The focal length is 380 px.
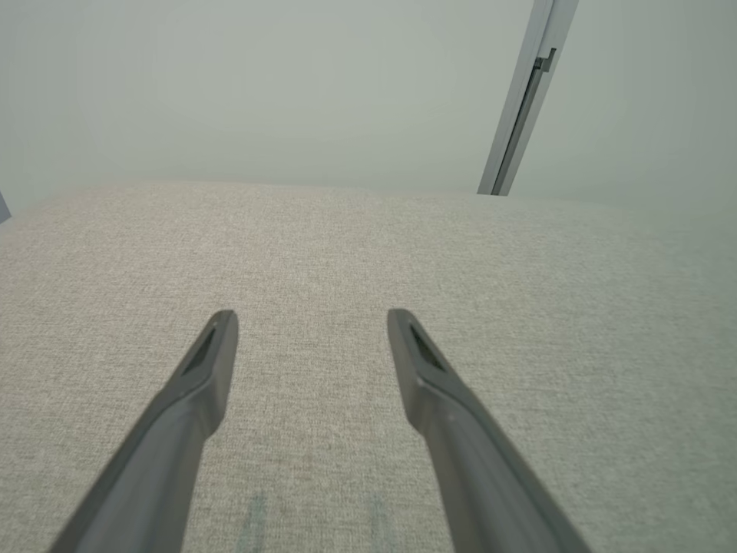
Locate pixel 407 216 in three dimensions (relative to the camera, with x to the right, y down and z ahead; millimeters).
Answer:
(36, -57, 371)

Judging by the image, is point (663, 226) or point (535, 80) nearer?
point (663, 226)

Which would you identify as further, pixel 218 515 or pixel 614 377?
pixel 614 377

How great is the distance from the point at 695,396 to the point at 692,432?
1.05 inches

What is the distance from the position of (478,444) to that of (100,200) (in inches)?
17.14

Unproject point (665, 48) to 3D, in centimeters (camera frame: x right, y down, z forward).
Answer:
(47.7, -36.7, 65.1)

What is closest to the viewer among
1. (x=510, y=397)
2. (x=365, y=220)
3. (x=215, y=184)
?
(x=510, y=397)

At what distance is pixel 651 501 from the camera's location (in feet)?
0.554

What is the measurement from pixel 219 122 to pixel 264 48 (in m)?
0.141

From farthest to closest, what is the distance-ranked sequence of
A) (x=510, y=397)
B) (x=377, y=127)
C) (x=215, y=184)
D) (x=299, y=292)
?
(x=377, y=127) → (x=215, y=184) → (x=299, y=292) → (x=510, y=397)

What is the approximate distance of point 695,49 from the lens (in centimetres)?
65.5

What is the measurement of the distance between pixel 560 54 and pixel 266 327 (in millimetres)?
684

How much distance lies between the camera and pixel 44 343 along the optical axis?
0.191 metres

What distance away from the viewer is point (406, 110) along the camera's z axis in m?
0.662

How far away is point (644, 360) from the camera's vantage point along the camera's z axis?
23.5 centimetres

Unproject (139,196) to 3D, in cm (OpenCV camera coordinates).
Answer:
(-24.4, -8.6, 37.5)

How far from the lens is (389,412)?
185 millimetres

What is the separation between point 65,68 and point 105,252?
517mm

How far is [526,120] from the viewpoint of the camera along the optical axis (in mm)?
705

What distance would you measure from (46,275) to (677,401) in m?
0.407

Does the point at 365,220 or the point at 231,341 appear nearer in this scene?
the point at 231,341

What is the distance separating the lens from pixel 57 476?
13.8cm

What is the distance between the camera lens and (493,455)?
0.064m
